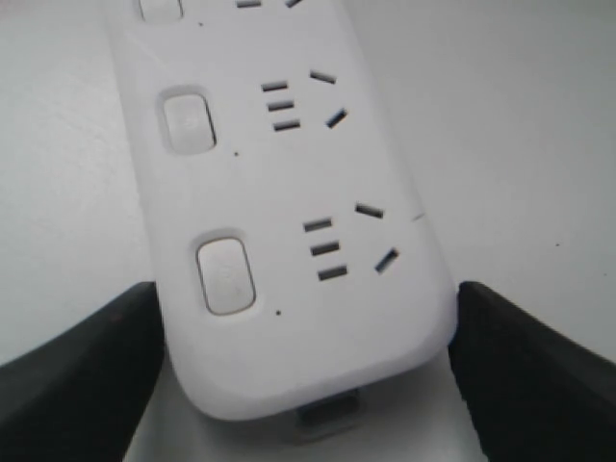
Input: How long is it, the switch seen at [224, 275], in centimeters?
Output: I make the switch seen at [224, 275] about 1.6 cm.
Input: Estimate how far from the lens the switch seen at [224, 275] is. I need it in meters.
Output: Estimated at 0.099 m.
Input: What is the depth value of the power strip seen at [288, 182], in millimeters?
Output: About 108 mm.
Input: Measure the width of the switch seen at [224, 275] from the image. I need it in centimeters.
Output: Best guess: 1.0 cm.
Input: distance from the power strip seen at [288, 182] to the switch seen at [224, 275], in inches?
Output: Around 1.0 in.
